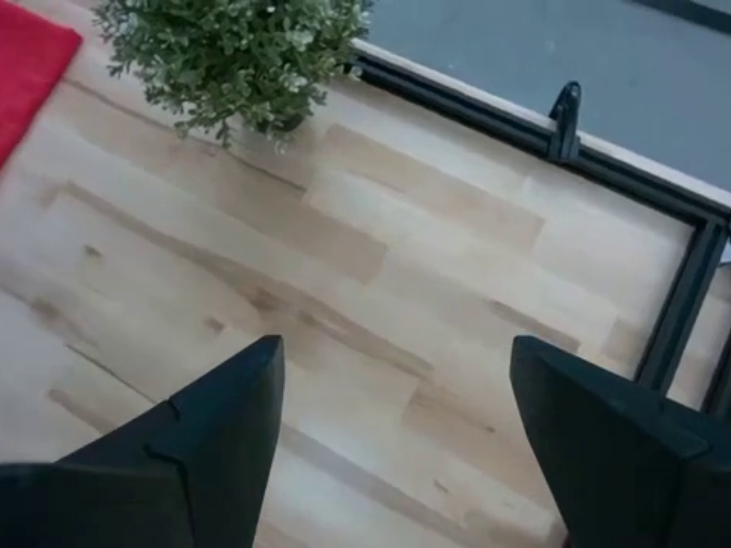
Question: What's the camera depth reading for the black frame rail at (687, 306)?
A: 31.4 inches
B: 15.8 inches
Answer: B

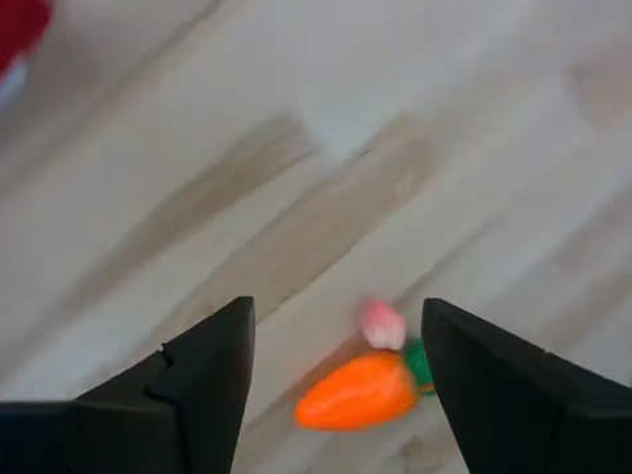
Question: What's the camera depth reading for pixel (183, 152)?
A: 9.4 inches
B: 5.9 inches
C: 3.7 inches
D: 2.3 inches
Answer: A

